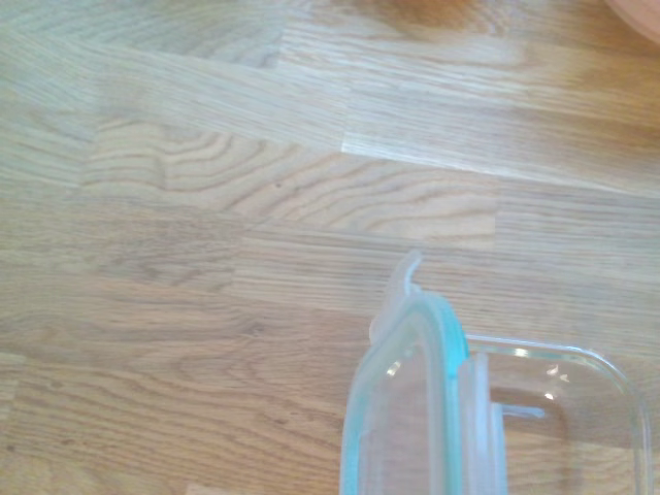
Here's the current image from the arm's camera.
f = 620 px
Q1. How far is the spot at pixel (495, 372) from me, looking through this camera, in cm?
A1. 34.6 centimeters

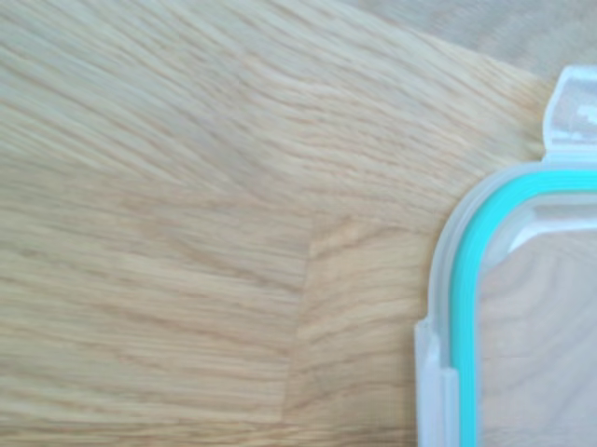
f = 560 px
Q2. How far is the spot at pixel (21, 66) from me, looking through this camera, in cm?
A2. 10.8 centimeters

